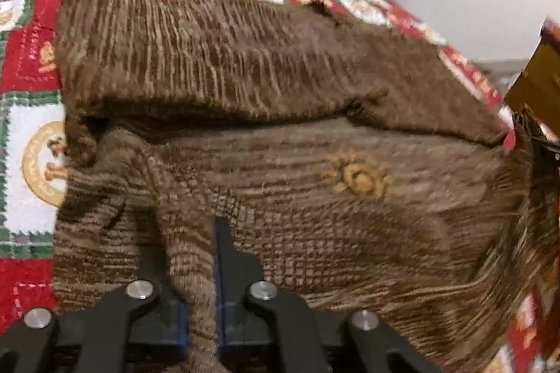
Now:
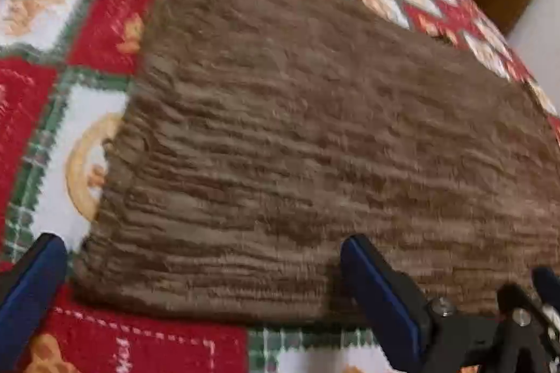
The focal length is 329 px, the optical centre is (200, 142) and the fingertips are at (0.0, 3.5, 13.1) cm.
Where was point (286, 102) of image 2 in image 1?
[194, 85]
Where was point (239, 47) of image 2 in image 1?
[142, 48]
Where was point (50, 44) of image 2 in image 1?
out of view
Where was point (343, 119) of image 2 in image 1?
[243, 90]
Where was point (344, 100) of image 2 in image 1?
[240, 75]
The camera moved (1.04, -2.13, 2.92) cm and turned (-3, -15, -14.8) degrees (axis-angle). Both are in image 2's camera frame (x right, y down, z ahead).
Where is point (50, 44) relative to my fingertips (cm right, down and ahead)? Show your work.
Match in image 1: out of view, so can't triangulate
Depth by eye ≈ 16.8 cm
Right of the camera ≈ -8.6 cm
Down from the camera ≈ -5.6 cm
From the fingertips = (right, down, depth) - fingertips = (-8.6, -5.6, 16.8) - (0.0, 3.5, 13.1) = (-8.6, -9.1, 3.7) cm
Between the fingers? no
